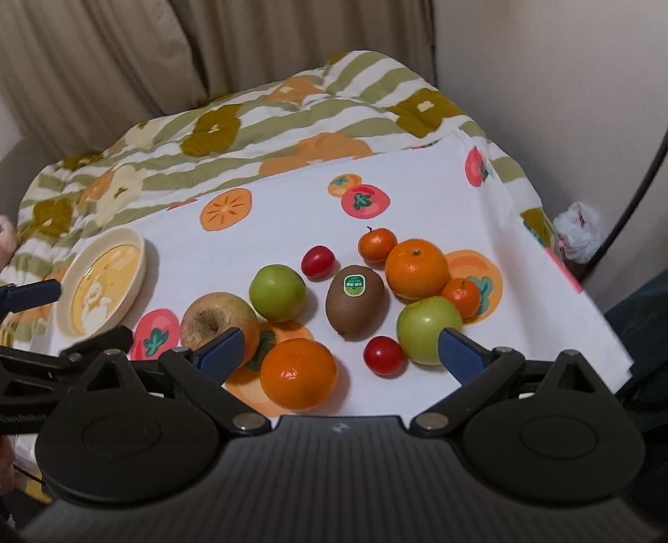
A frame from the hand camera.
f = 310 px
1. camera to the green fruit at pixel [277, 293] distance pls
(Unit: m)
0.266 m
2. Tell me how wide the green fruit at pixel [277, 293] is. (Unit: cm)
5.3 cm
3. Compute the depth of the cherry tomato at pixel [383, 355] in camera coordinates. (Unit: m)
0.236 m
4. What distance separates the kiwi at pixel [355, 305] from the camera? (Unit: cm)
25.7 cm
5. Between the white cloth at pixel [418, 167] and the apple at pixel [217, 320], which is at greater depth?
The white cloth
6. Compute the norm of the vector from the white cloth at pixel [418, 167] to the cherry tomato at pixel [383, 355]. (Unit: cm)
27.3 cm
